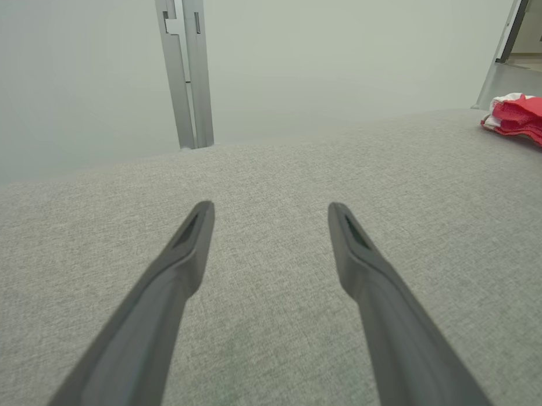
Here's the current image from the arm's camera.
Find the metal post. Give the pixel, then the depth in m. If it isn't there, say "skip". Answer: (186, 71), 0.550 m
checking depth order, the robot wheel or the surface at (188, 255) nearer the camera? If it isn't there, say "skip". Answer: skip
